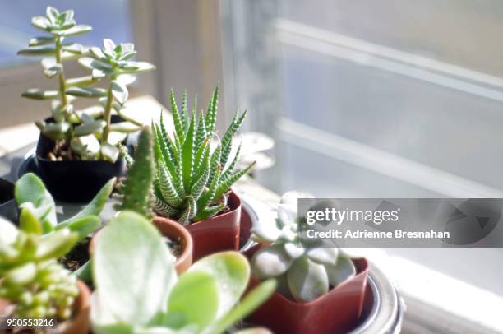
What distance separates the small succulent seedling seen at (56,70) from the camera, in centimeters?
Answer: The depth is 61.7 centimeters.
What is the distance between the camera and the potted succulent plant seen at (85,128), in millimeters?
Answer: 627 millimeters from the camera.
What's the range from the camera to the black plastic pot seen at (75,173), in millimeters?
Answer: Roughly 643 millimeters.
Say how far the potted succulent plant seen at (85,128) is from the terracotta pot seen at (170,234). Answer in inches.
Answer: Around 4.8 inches, point to point.
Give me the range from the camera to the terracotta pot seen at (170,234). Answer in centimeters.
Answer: It's roughly 54.2 centimeters from the lens.
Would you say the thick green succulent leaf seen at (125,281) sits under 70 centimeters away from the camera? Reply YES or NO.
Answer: YES
